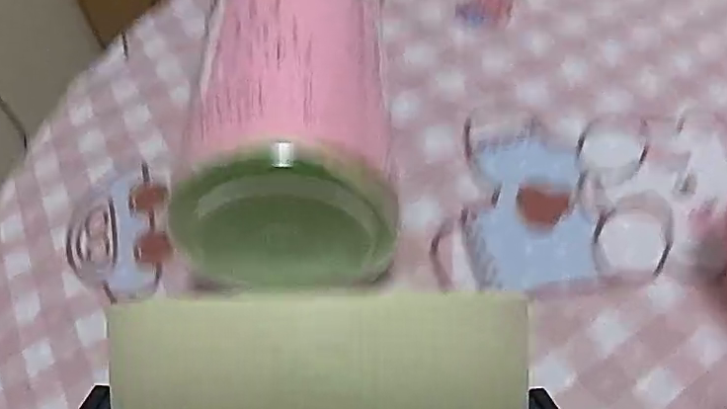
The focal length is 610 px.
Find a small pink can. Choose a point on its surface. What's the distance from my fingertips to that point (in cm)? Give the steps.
Where the fingertips would meet: pixel (318, 406), depth: about 12.9 cm
Small pink can: pixel (284, 195), depth: about 15.9 cm
Forward = object depth - fingertip depth = 15.9 - 12.9 = 3.0 cm
Right of the fingertips: about -0.9 cm
Down from the fingertips: about -4.8 cm
Total distance = sqrt(forward^2 + right^2 + down^2) = sqrt(3.0^2 + (-0.9)^2 + (-4.8)^2) = 5.7 cm
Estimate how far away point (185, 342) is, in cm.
8.6
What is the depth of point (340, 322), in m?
0.084
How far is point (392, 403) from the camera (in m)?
0.083
